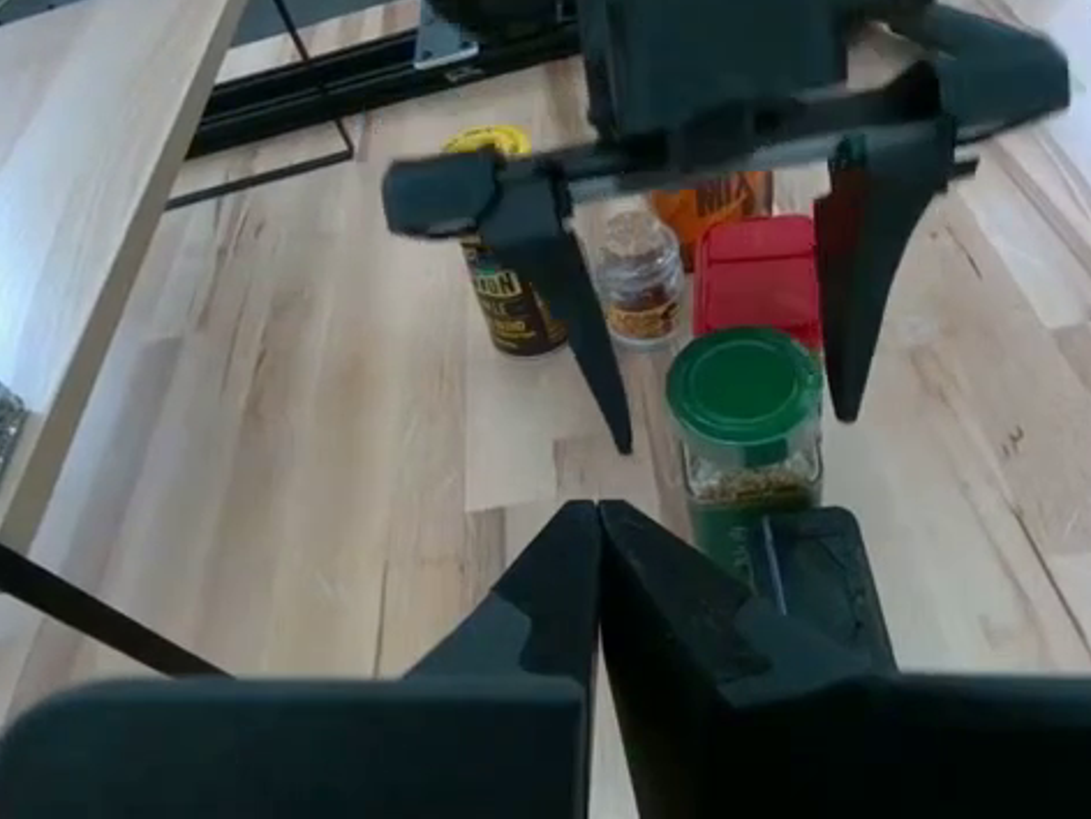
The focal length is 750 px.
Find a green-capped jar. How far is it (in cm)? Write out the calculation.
Location: (745, 382)
Edges: (685, 455), (819, 455)
Apparent span = 819 - 685 = 134 px
Actual span ≈ 3.9 cm
Depth = focal length · actual span / apparent span = 750 · 3.9 / 134 = 21.8 cm
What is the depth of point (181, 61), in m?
0.364
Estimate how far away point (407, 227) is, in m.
0.207
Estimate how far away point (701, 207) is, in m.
0.364
